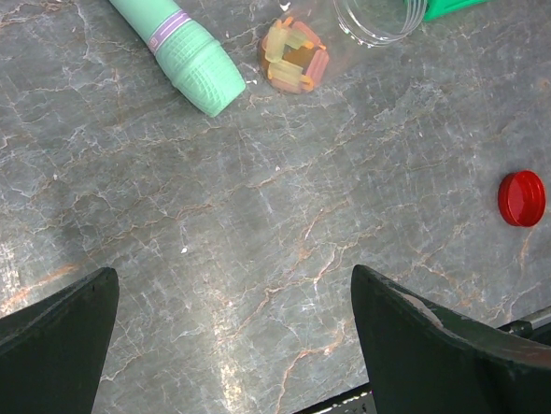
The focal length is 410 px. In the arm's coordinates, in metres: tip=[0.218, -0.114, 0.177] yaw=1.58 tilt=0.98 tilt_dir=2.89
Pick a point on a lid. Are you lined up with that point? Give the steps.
Lid: pixel (521, 192)
Where the gripper would land, going straight down: (155, 260)
Gap right in the image: about 0.412 m
Gap up in the image: about 0.069 m
Image right, in the arm's axes = (cos(yaw), sin(yaw)) = (cos(1.58), sin(1.58)) = (-0.009, 1.000)
Image up, in the arm's axes = (-sin(yaw), cos(yaw)) = (-1.000, -0.009)
Move = gap right * image right + gap up * image up = 0.412 * (-0.009, 1.000) + 0.069 * (-1.000, -0.009) = (-0.073, 0.411) m
New position = tip + move = (0.218, -0.114) + (-0.073, 0.411) = (0.145, 0.297) m
Distance to move = sqrt((-0.073)^2 + 0.411^2) = 0.417 m
Lined up (within 0.02 m)? 0.417 >= 0.02, so no
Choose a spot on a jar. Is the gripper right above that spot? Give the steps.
Jar: pixel (326, 28)
Where the gripper would land, going straight down: (155, 260)
Gap right in the image: about 0.099 m
Gap up in the image: about 0.156 m
Image right, in the arm's axes = (cos(yaw), sin(yaw)) = (cos(1.58), sin(1.58)) = (-0.009, 1.000)
Image up, in the arm's axes = (-sin(yaw), cos(yaw)) = (-1.000, -0.009)
Move = gap right * image right + gap up * image up = 0.099 * (-0.009, 1.000) + 0.156 * (-1.000, -0.009) = (-0.157, 0.098) m
New position = tip + move = (0.218, -0.114) + (-0.157, 0.098) = (0.061, -0.016) m
Distance to move = sqrt((-0.157)^2 + 0.098^2) = 0.185 m
Lined up (within 0.02 m)? 0.185 >= 0.02, so no
